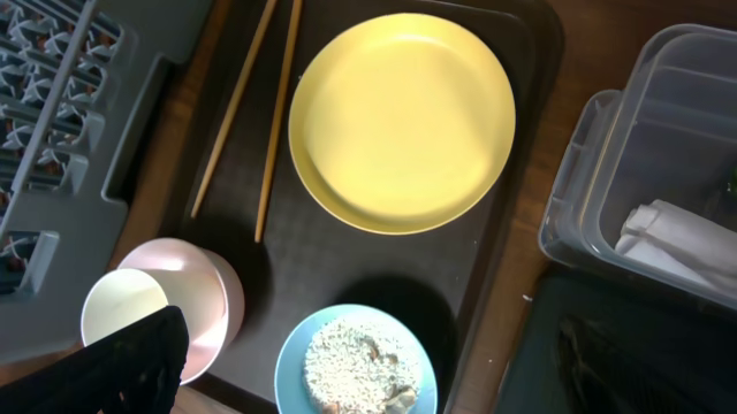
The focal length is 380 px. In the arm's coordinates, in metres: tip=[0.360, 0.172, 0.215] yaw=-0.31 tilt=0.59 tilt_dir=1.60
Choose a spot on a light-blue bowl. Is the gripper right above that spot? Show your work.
Light-blue bowl: at (290, 389)
Going straight down, the gripper lands at: (423, 280)
Offset right in the image ≈ -0.100 m
Offset up in the image ≈ -0.084 m
Image right, in the arm's axes = (cos(yaw), sin(yaw)) = (cos(-0.31), sin(-0.31)) = (0.952, -0.305)
Image up, in the arm's axes = (-sin(yaw), cos(yaw)) = (0.305, 0.952)
Move = offset right · image right + offset up · image up = -0.100 · (0.952, -0.305) + (-0.084) · (0.305, 0.952) = (-0.121, -0.049) m
Target = tip + move = (0.360, 0.172) + (-0.121, -0.049) = (0.239, 0.123) m
Distance to move = √((-0.121)² + (-0.049)²) = 0.131 m
Lined up (within 0.02 m)? 0.131 ≥ 0.02, so no
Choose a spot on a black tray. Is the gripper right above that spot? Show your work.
Black tray: at (320, 265)
Going straight down, the gripper lands at: (423, 280)
Offset right in the image ≈ -0.089 m
Offset up in the image ≈ 0.011 m
Image right, in the arm's axes = (cos(yaw), sin(yaw)) = (cos(-0.31), sin(-0.31)) = (0.952, -0.305)
Image up, in the arm's axes = (-sin(yaw), cos(yaw)) = (0.305, 0.952)
Move = offset right · image right + offset up · image up = -0.089 · (0.952, -0.305) + 0.011 · (0.305, 0.952) = (-0.081, 0.038) m
Target = tip + move = (0.360, 0.172) + (-0.081, 0.038) = (0.279, 0.210) m
Distance to move = √((-0.081)² + 0.038²) = 0.089 m
Lined up (within 0.02 m)? 0.089 ≥ 0.02, so no
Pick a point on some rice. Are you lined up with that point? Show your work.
Rice: at (362, 363)
Going straight down, the gripper lands at: (423, 280)
Offset right in the image ≈ -0.047 m
Offset up in the image ≈ -0.066 m
Image right, in the arm's axes = (cos(yaw), sin(yaw)) = (cos(-0.31), sin(-0.31)) = (0.952, -0.305)
Image up, in the arm's axes = (-sin(yaw), cos(yaw)) = (0.305, 0.952)
Move = offset right · image right + offset up · image up = -0.047 · (0.952, -0.305) + (-0.066) · (0.305, 0.952) = (-0.065, -0.048) m
Target = tip + move = (0.360, 0.172) + (-0.065, -0.048) = (0.295, 0.124) m
Distance to move = √((-0.065)² + (-0.048)²) = 0.081 m
Lined up (within 0.02 m)? 0.081 ≥ 0.02, so no
